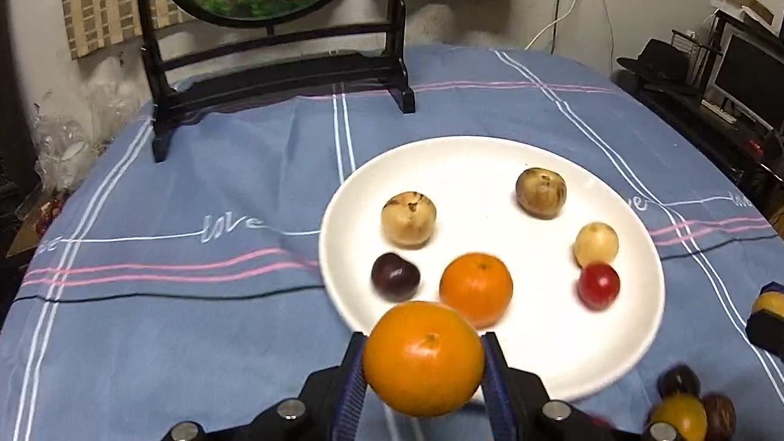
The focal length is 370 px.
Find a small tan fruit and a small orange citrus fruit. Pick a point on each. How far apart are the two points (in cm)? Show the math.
Small tan fruit: at (407, 215), depth ≈ 25.7 cm
Small orange citrus fruit: at (476, 285), depth ≈ 20.9 cm
Offset across the image ≈ 6.1 cm
Depth offset = 25.7 - 20.9 = 4.8 cm
Total distance = √(offset across the image² + depth offset²) = √(6.1² + 4.8²) = 7.8 cm
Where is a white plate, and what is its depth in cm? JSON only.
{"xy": [578, 349], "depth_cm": 22.0}
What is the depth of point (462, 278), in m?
0.21
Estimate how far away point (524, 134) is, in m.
0.41
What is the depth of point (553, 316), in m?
0.24
